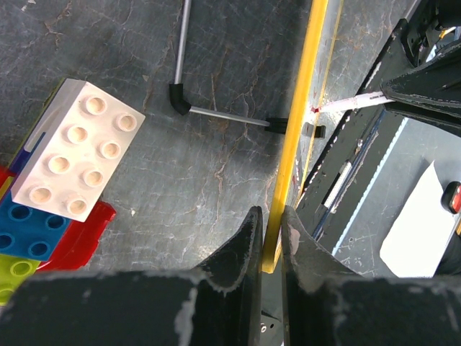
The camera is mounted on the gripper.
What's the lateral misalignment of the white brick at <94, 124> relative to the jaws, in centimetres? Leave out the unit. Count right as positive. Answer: -8.5
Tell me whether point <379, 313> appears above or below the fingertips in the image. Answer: below
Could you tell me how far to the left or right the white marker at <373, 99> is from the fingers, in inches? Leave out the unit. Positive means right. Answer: 3.0
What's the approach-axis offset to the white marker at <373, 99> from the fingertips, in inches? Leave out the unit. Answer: 4.3
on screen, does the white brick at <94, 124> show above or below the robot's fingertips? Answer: above
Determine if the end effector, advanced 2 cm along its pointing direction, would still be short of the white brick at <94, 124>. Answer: yep
